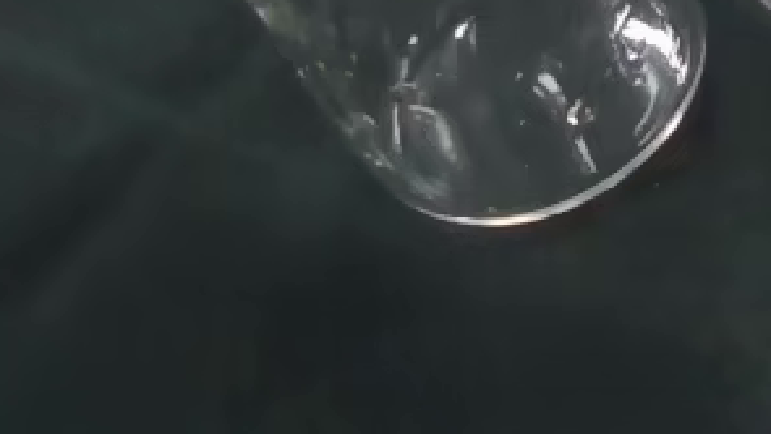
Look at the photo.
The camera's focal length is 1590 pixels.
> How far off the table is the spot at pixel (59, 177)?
0.0 cm
